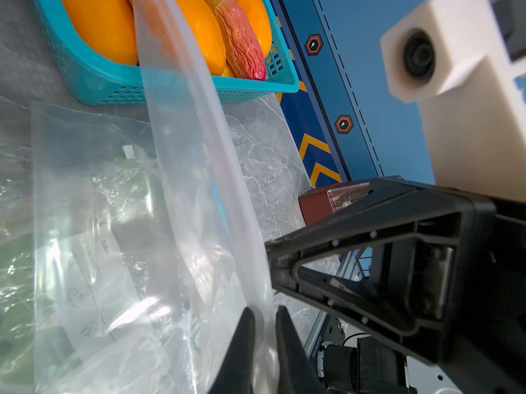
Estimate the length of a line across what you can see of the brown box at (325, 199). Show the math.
Physical span ≈ 15.5 cm
Opposite edges: (301, 211), (369, 179)
Span in the image = sqrt((369 - 301)^2 + (211 - 179)^2) = 75 px
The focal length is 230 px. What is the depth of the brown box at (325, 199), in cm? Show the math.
Depth = focal length * physical span / span in the image = 230 * 15.5 / 75 = 47.5 cm
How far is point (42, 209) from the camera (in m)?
0.187
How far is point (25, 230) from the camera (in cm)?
17.6
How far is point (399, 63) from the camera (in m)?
0.103
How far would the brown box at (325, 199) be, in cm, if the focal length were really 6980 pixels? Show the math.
Depth = focal length * physical span / span in the image = 6980 * 15.5 / 75 = 1442.5 cm
